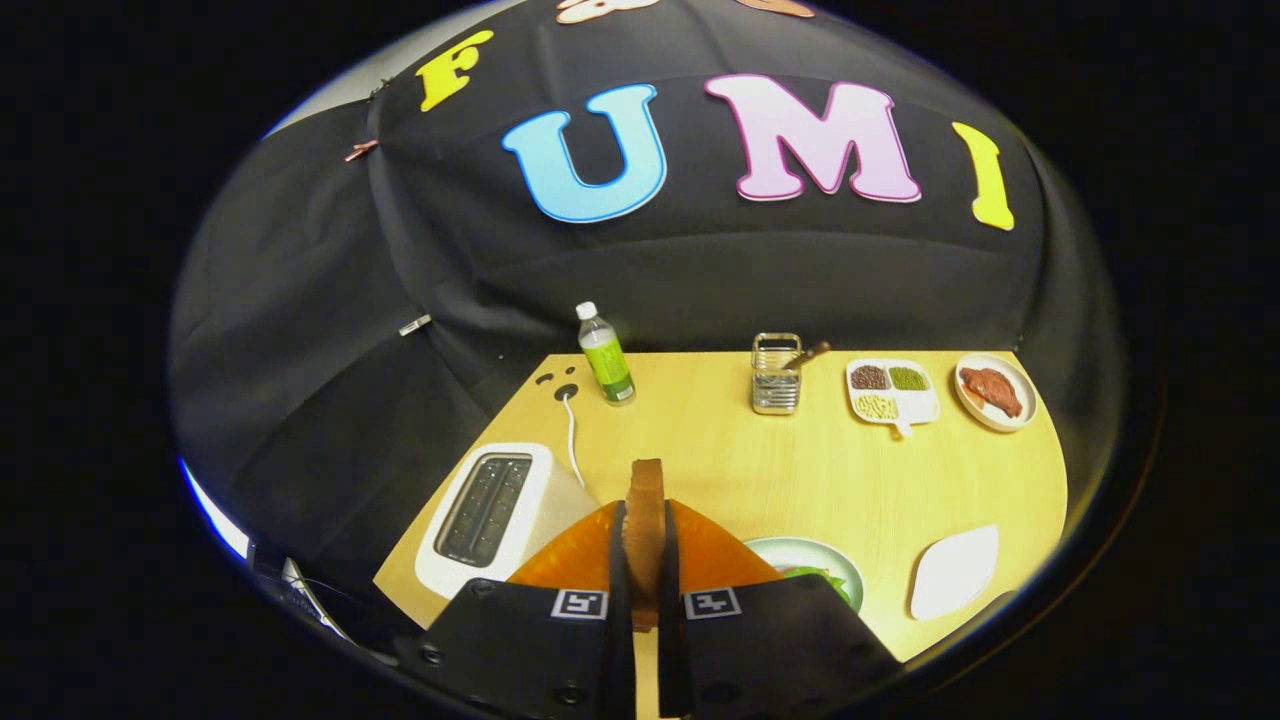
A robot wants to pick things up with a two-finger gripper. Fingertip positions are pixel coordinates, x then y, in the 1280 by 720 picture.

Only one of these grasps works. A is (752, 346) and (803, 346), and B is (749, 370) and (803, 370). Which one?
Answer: B

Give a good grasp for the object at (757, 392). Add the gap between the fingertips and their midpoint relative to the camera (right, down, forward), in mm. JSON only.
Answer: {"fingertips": [[749, 370], [804, 371]], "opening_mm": 90, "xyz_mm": [200, -5, 487]}

